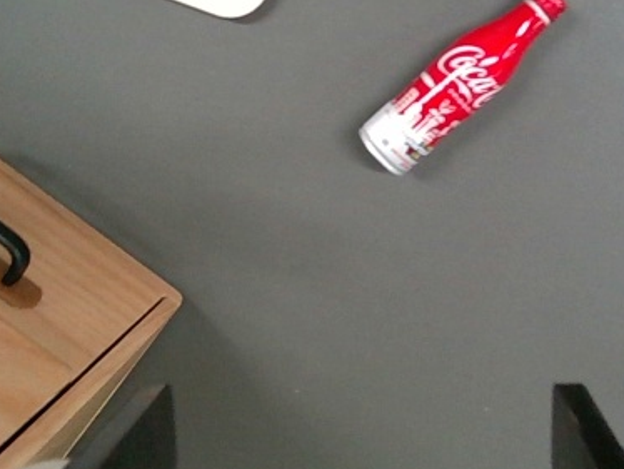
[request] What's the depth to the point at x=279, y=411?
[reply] 25.8 inches.
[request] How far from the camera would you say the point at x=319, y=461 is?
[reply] 26.3 inches.
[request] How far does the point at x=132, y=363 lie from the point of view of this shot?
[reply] 22.2 inches.
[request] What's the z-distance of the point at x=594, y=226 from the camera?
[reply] 21.3 inches.
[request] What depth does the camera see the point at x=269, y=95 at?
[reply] 22.0 inches.
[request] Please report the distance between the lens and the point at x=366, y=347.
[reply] 24.4 inches.
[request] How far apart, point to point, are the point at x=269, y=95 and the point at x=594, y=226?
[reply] 12.1 inches.
